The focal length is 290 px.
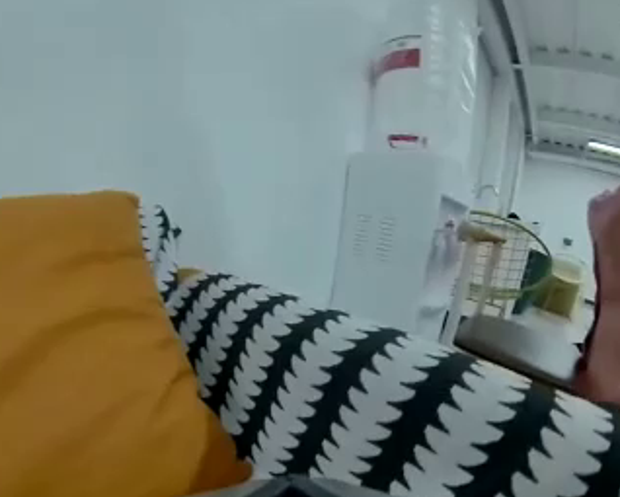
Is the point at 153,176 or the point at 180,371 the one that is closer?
the point at 180,371

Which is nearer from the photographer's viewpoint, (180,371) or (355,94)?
(180,371)

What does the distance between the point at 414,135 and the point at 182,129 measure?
2.014 ft

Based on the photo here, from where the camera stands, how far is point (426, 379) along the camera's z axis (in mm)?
196

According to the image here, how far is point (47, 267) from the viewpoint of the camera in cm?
21.3

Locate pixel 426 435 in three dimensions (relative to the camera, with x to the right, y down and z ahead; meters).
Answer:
(0.086, 0.126, 0.173)

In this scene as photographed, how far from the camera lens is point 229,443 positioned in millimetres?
232

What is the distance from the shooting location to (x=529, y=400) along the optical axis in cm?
16.2

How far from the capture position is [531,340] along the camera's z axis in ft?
2.30

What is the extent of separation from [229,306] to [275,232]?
1.364ft

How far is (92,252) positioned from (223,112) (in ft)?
1.44

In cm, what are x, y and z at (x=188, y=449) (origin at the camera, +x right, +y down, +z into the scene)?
(-9.9, 15.8, 18.6)

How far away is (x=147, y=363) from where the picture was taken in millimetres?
218

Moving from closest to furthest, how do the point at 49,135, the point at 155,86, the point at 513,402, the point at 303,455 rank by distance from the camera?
the point at 513,402 → the point at 303,455 → the point at 49,135 → the point at 155,86

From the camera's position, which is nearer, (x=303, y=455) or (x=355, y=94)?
(x=303, y=455)

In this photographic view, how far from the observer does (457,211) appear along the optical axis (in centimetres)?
85.7

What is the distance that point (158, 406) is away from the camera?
0.20 meters

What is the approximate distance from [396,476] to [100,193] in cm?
44.7

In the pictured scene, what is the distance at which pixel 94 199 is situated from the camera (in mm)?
319

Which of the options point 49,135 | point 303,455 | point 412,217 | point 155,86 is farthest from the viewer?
point 412,217

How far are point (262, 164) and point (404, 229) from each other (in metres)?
0.40

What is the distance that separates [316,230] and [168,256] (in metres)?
0.50

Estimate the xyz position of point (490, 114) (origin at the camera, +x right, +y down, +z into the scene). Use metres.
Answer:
(2.054, -1.648, 3.230)
